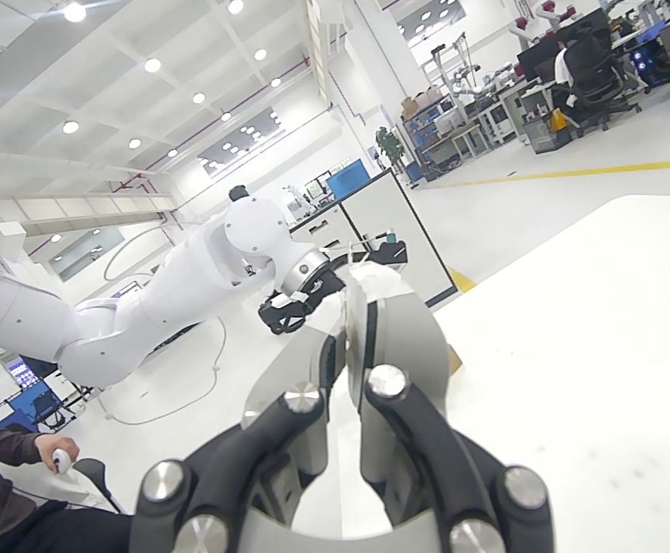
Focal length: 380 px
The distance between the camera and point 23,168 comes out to 438 cm.
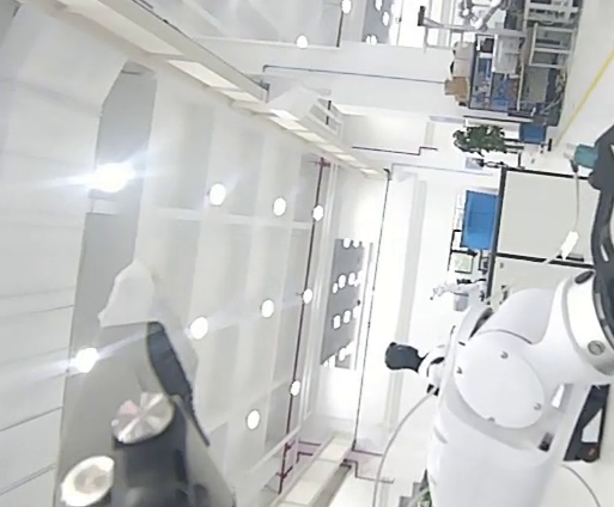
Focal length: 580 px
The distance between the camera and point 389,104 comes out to 515 cm.
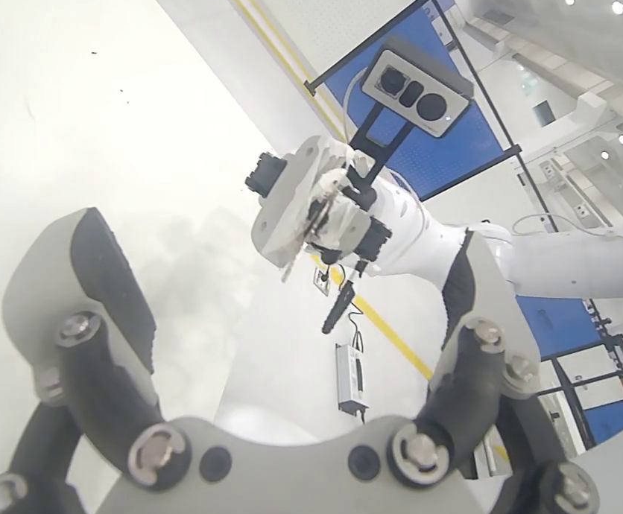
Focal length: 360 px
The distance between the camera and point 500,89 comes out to 626 cm.
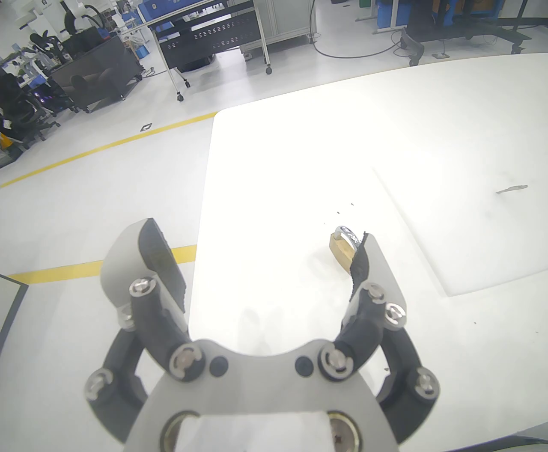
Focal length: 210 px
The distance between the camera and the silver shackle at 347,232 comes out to 19 cm.
